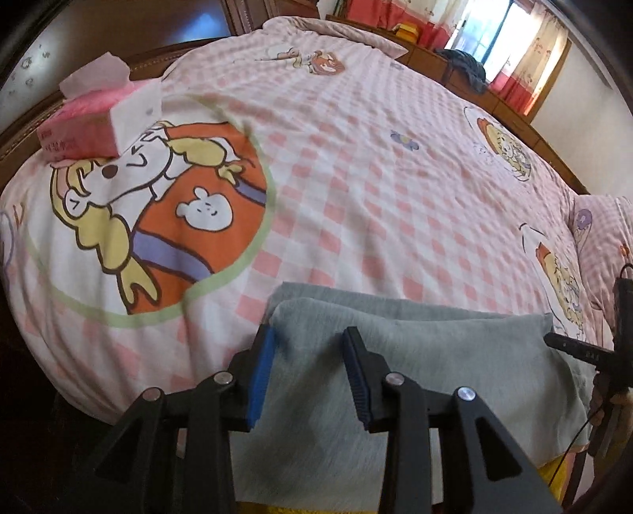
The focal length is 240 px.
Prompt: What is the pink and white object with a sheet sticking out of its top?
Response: It's a tissue box.

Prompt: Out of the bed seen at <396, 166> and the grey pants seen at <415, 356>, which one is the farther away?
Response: The bed.

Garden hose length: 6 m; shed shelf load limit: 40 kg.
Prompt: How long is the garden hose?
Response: 6 m long.

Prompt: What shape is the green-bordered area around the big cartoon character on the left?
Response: It's roughly round.

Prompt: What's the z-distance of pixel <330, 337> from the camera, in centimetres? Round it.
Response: 13 centimetres.

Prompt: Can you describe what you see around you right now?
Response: I'm looking at a bed covered with a pink and white checked spread with cartoon characters on it, and a grey piece of fabric lies in front of my gripper. A box of tissues sits near the bed's wooden edge, and there is a window with curtains in the background. Another black gripper is visible at the right.

